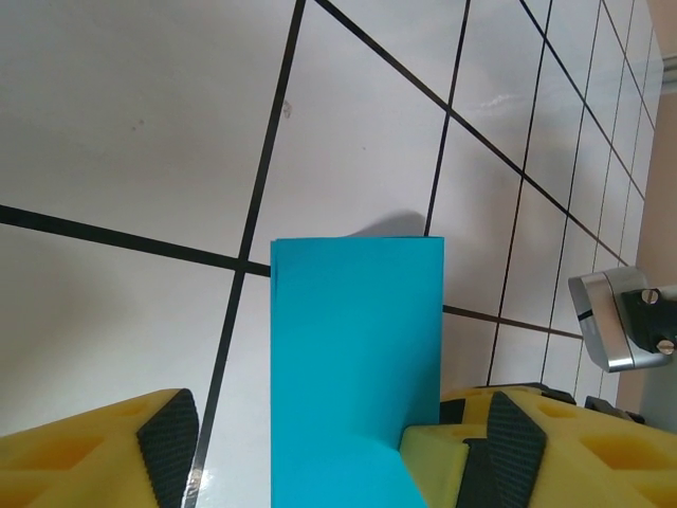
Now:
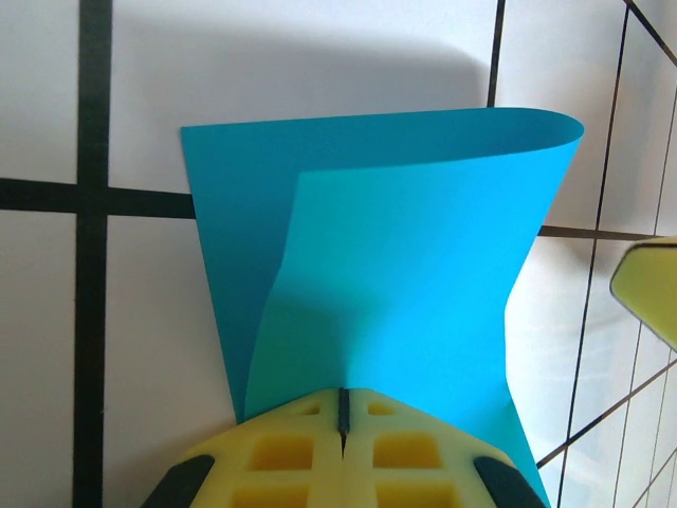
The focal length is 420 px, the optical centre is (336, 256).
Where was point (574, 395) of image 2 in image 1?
hidden
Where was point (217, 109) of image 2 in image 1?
[279, 235]
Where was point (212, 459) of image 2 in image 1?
on the gripper
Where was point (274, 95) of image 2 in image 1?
[301, 230]
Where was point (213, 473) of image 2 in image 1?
on the gripper
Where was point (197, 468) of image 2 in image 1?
on the gripper
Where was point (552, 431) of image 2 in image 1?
hidden
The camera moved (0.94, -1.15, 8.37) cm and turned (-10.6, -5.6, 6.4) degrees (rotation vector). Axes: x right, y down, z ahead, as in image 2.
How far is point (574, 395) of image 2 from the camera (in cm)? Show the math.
Match in image 1: hidden, so can't triangulate
Depth by eye ~ 17.4 cm
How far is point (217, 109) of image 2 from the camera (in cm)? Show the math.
Match in image 1: (279, 235)
Lens distortion: small
Corrected for the turn = (279, 235) rotated by (10.6, 5.6, -6.4) degrees = (313, 160)
Parallax in x = 313 - 217 = 96 px
Pixels from centre = 313 - 336 = -23 px
Depth = (focal length * move right - pixels from centre * move ahead) / parallax = (420 * 0.94 - (-23) * 8.37) / 96 = (394.8 - (-192.51)) / 96 = 587.31 / 96 = 6.1 cm
